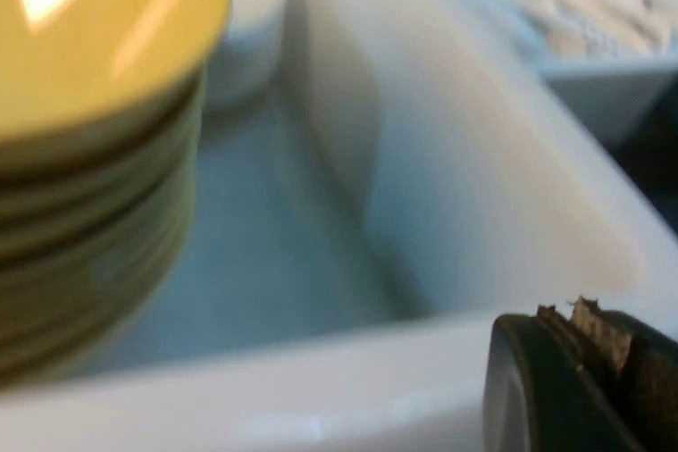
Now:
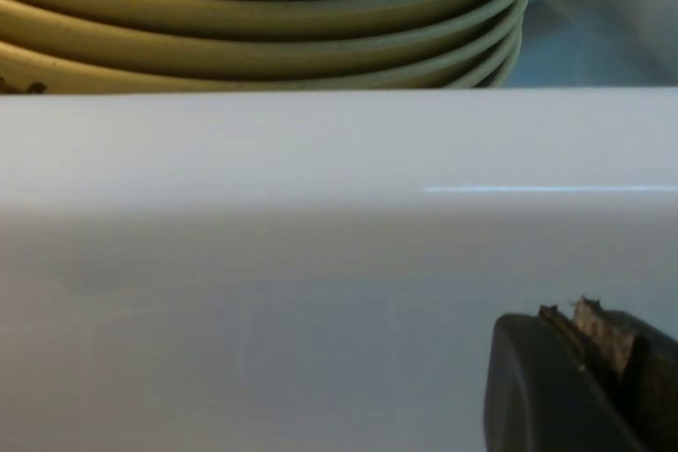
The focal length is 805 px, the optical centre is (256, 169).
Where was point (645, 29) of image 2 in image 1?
[315, 109]
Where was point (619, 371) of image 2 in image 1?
on the gripper
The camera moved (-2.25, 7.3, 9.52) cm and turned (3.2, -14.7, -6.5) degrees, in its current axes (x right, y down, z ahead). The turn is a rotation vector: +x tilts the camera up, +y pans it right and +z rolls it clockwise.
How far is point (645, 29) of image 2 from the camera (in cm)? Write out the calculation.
Same point in image 1: (315, 109)
Lens distortion: small
Without the rotation = (315, 109) rotated by (-3.2, 14.7, 6.5) degrees = (535, 172)
Parallax in y = 172 - 29 = 143 px
Pixels from centre = 172 - 169 = 3 px
Depth = (focal length * move down - pixels from centre * move ahead) / parallax = (805 * 7.3 - 3 * 9.52) / 143 = (5876.5 - 28.56) / 143 = 5847.94 / 143 = 40.9 cm
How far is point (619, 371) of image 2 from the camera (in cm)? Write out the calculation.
Same point in image 1: it moves with the camera, so can't triangulate
Depth: about 9.9 cm
